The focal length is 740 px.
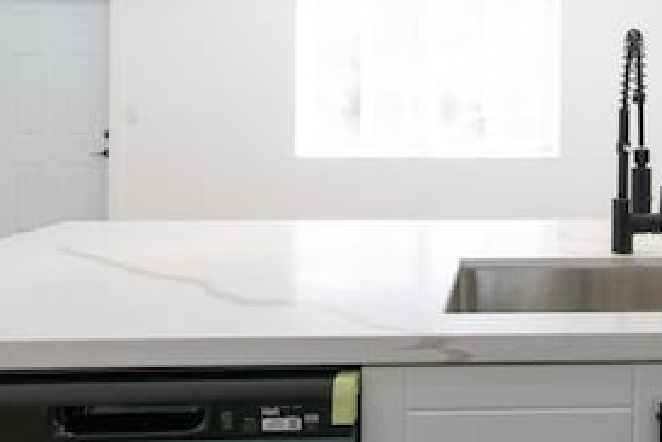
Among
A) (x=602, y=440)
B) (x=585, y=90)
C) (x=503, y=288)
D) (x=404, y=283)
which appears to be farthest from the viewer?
(x=585, y=90)

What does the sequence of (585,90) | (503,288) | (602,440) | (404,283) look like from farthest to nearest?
1. (585,90)
2. (503,288)
3. (404,283)
4. (602,440)

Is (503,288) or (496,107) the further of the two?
(496,107)

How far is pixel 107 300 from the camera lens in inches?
51.0

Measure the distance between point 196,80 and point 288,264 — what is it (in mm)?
4337

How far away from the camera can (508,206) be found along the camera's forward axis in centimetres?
553

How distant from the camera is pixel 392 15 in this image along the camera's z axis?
5490mm

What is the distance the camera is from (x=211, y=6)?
5.49m

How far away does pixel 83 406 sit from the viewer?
1117mm

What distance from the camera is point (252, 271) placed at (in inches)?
57.9

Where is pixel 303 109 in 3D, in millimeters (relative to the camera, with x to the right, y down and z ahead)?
(-204, -870, 5677)

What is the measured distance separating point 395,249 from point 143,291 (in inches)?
22.0

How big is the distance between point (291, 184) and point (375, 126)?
781mm

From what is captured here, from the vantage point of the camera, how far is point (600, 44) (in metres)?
5.21

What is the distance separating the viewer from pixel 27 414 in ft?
3.68

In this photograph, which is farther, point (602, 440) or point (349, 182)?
point (349, 182)

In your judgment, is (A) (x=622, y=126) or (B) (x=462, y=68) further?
(B) (x=462, y=68)

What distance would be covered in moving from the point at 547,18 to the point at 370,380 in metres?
4.87

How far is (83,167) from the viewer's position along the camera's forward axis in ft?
19.2

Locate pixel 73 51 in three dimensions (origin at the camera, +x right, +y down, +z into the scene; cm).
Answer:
(-194, -130, 567)

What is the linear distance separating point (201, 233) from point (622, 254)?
1003mm

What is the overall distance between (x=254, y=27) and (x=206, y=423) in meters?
4.73

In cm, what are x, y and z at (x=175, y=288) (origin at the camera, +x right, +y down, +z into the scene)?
(-27, 11, 136)
